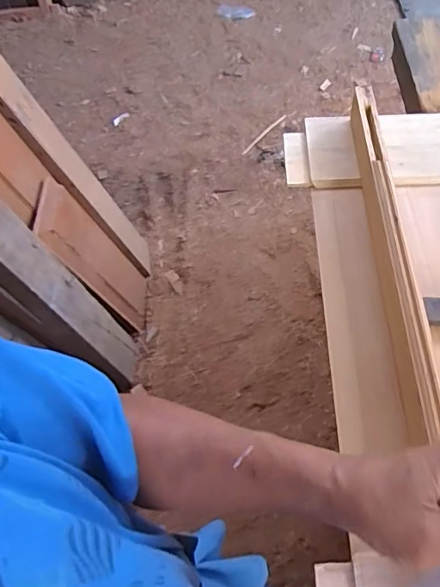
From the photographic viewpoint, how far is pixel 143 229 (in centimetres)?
188.9

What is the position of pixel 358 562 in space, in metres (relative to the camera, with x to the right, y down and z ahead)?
(0.184, 0.347, 0.701)

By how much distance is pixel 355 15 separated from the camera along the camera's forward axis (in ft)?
7.916

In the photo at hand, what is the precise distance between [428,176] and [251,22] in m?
1.965

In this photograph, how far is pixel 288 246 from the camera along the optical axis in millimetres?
1782

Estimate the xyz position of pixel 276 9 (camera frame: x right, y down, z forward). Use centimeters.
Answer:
(29.8, -154.1, 255.4)

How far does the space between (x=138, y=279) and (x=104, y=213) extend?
0.252 m

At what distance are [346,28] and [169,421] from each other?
2.423 meters

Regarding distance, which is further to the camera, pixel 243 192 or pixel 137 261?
pixel 243 192

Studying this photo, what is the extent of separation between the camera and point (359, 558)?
703 millimetres

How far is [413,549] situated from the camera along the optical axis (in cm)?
30.8

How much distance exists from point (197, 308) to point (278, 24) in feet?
5.532

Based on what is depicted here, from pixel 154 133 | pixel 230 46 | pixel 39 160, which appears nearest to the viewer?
pixel 39 160

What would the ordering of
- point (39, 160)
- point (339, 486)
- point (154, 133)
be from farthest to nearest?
point (154, 133)
point (39, 160)
point (339, 486)

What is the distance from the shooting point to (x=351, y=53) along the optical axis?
2205mm

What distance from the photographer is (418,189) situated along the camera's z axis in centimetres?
97.7

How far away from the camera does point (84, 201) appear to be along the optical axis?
1432mm

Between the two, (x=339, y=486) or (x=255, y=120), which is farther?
(x=255, y=120)

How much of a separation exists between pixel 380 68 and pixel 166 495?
2290 mm

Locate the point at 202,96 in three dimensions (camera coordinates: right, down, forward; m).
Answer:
(-0.085, -0.908, 2.250)

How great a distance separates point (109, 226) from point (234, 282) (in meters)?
0.458

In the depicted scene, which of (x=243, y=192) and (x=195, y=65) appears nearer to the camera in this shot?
(x=243, y=192)

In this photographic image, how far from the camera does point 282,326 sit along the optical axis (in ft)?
5.358
